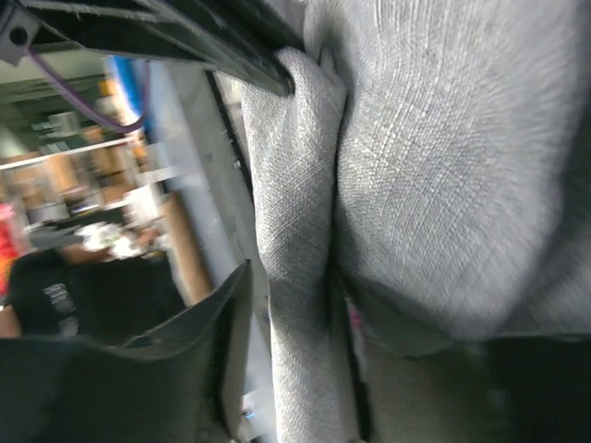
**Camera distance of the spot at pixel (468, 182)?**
about 0.079 meters

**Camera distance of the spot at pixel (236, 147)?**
about 0.246 meters

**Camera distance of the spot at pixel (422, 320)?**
about 0.107 meters

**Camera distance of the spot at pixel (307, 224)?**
about 0.123 meters

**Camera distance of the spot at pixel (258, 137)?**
about 0.129 meters

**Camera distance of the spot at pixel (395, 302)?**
about 0.116 meters

